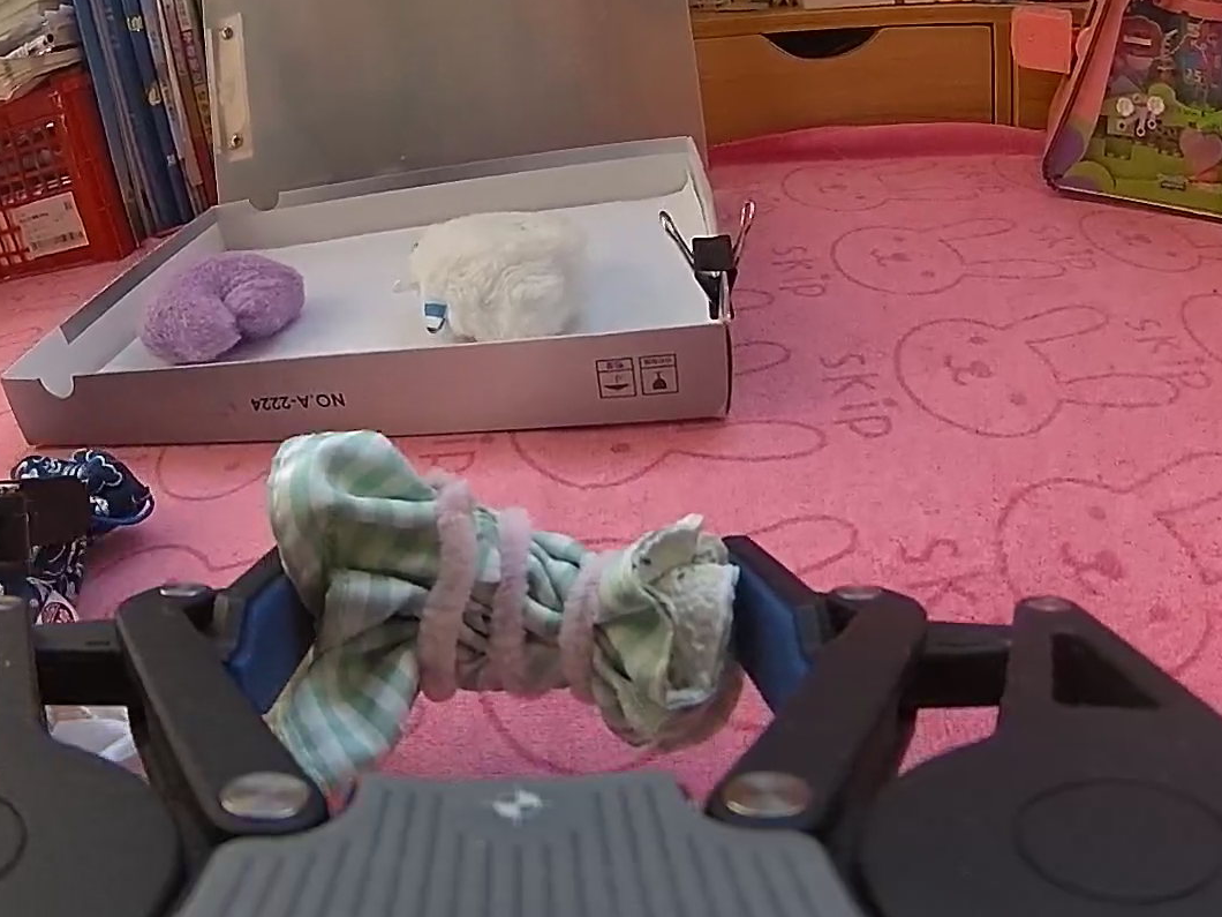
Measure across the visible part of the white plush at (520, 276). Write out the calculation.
Physical span ≈ 7.2 cm
Opposite edges: (410, 276), (583, 276)
Apparent span = 583 - 410 = 173 px
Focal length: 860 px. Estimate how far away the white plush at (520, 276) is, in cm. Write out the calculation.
Depth = focal length × physical span / apparent span = 860 × 7.2 / 173 = 35.8 cm
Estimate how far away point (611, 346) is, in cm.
27.1
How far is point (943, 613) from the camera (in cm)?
18.7
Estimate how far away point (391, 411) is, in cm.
29.4
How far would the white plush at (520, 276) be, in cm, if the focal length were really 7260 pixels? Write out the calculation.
Depth = focal length × physical span / apparent span = 7260 × 7.2 / 173 = 302.2 cm
